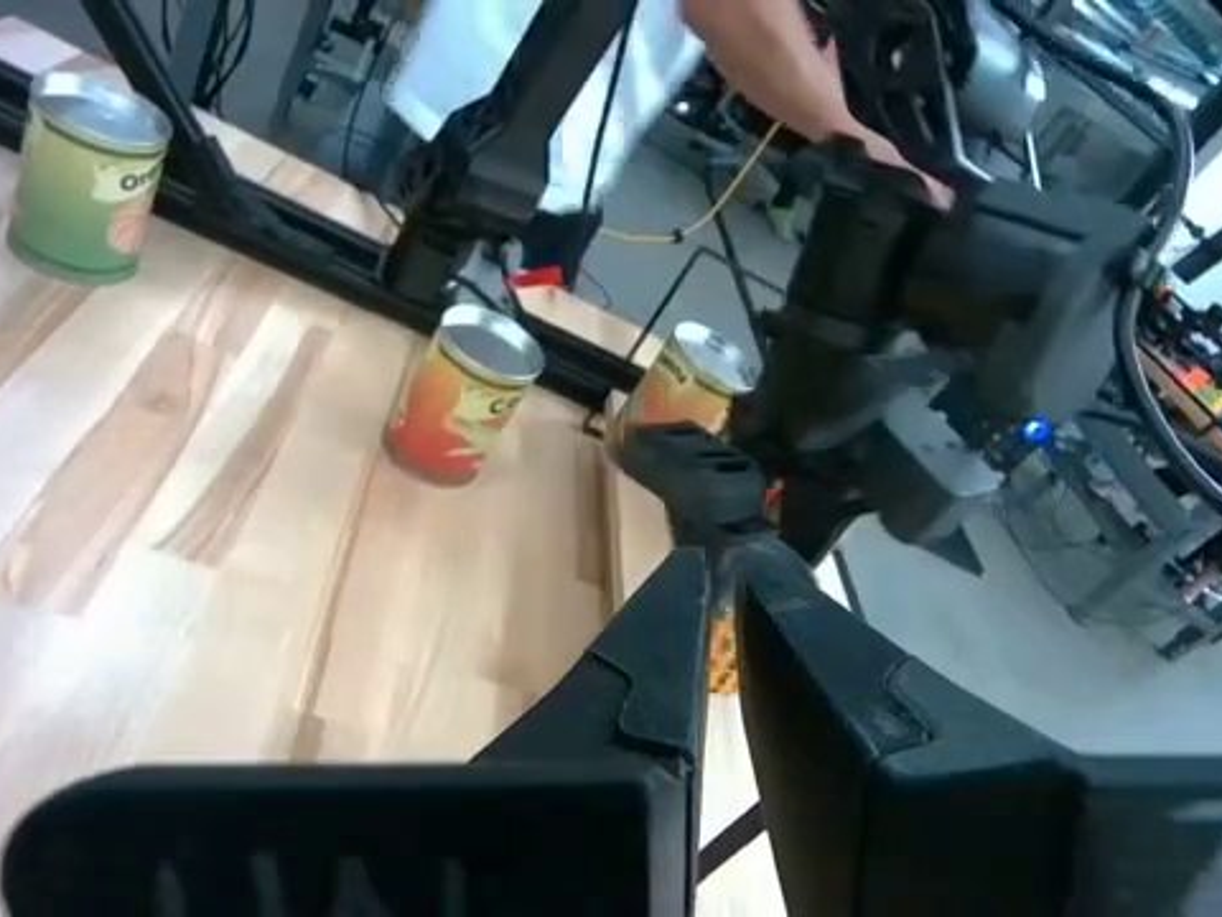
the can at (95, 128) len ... 0.119 m
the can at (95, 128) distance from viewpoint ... 0.451 m
